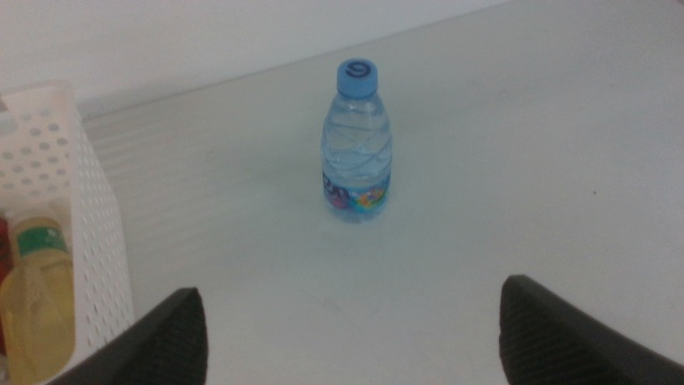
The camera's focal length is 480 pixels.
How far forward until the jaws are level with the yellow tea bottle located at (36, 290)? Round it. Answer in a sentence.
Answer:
Depth-wise, along the approach, the yellow tea bottle located at (36, 290) lies in front of the fingers by 21 centimeters.
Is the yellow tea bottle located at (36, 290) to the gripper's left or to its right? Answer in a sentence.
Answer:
In this image, the yellow tea bottle located at (36, 290) sits on the gripper's left.
